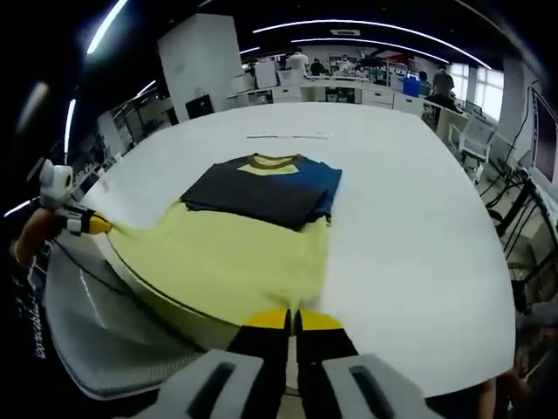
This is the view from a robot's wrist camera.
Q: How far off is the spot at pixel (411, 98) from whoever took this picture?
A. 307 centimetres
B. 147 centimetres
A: B. 147 centimetres
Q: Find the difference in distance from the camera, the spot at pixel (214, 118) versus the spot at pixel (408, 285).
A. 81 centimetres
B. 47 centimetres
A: A. 81 centimetres
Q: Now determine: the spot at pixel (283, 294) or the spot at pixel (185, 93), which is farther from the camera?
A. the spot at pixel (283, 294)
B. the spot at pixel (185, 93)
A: B. the spot at pixel (185, 93)
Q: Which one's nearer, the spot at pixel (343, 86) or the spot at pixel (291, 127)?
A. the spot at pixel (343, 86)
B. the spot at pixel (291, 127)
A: B. the spot at pixel (291, 127)
